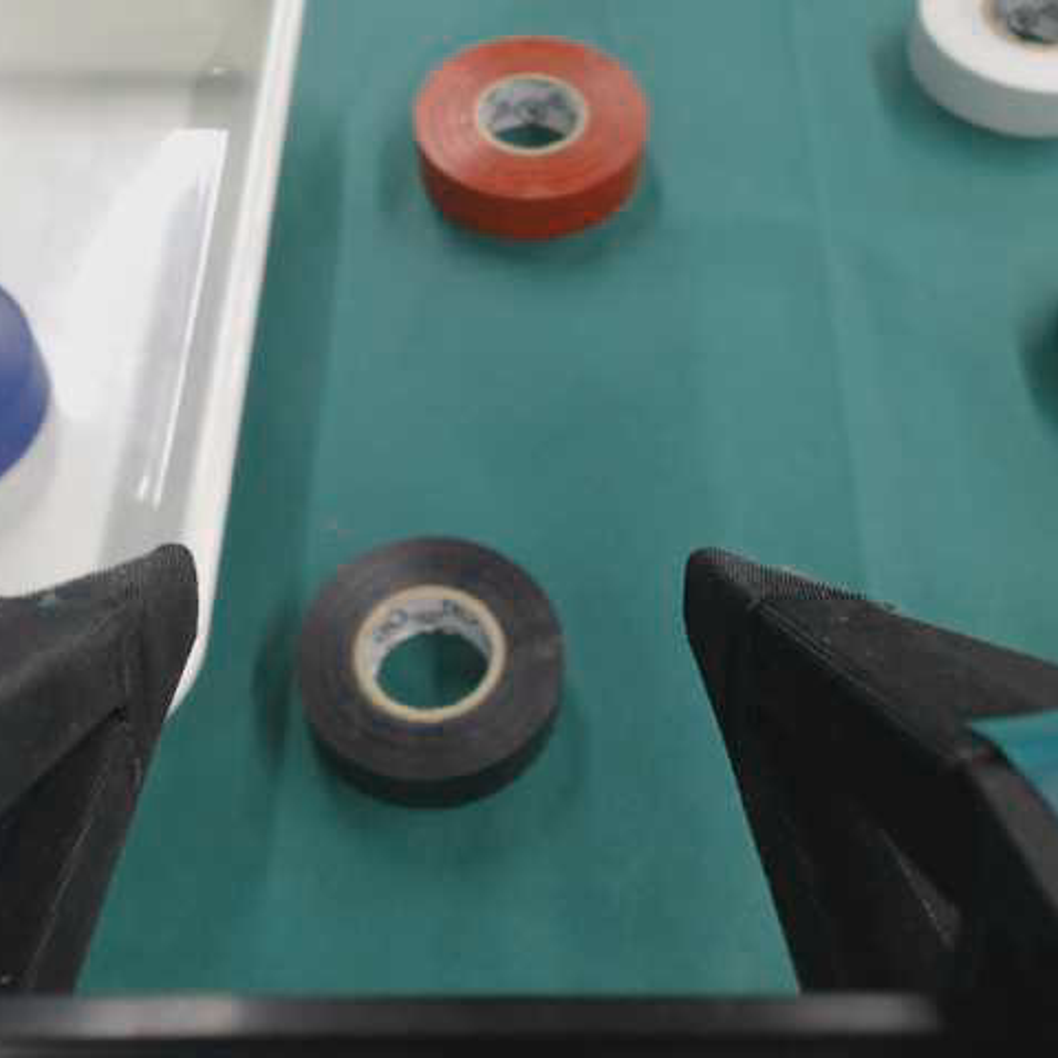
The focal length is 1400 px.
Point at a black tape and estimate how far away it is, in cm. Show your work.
Location: (411, 759)
Edge pixels: (429, 538), (429, 803)
Size in the image = 803 - 538 = 265 px
Real size: about 6.8 cm
Depth = focal length * real size / size in the image = 1400 * 6.8 / 265 = 35.9 cm
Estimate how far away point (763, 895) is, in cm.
32.9
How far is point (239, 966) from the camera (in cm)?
32.5
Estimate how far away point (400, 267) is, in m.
0.44
